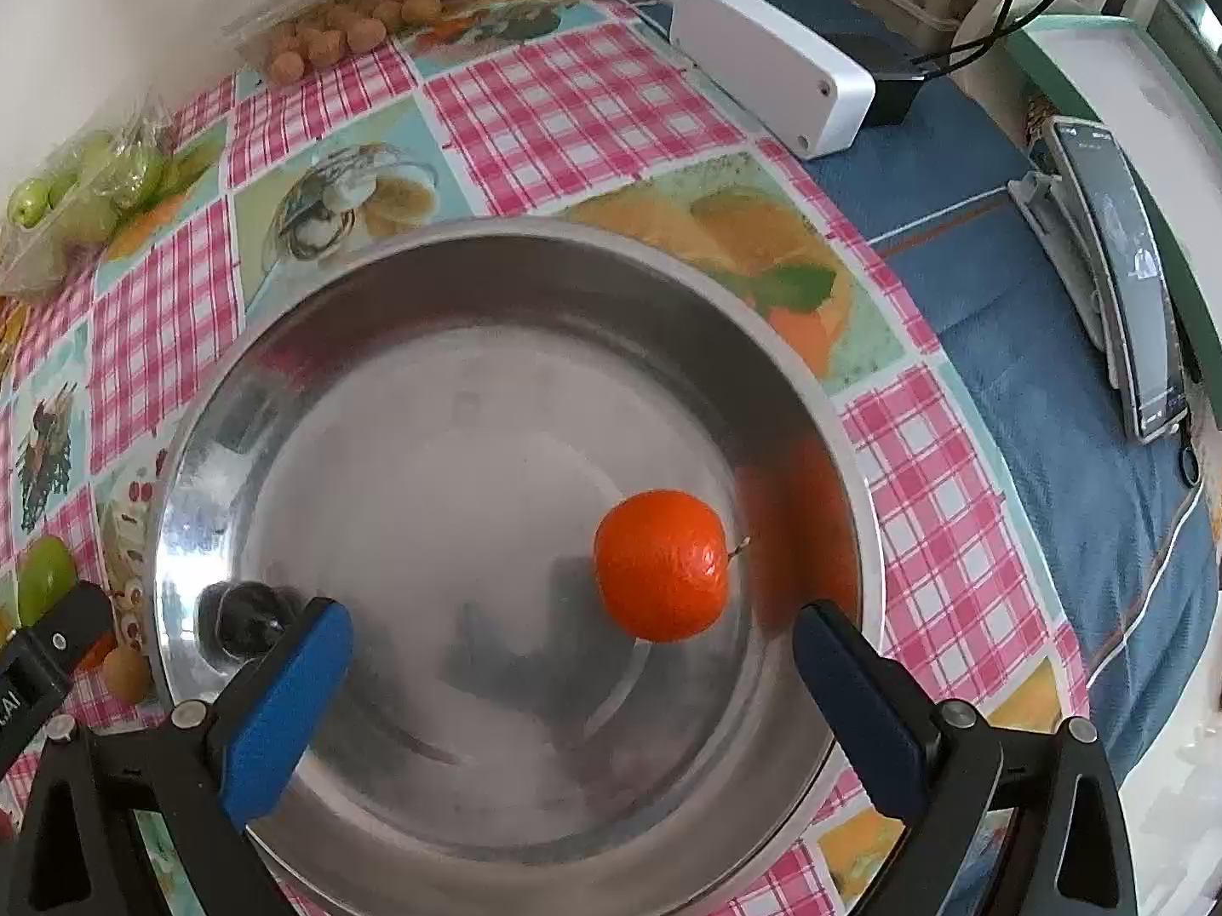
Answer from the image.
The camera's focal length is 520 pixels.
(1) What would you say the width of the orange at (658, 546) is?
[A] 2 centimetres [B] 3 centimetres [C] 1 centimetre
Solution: B
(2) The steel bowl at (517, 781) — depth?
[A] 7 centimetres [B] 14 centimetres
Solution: B
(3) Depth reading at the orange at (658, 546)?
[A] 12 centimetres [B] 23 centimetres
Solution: A
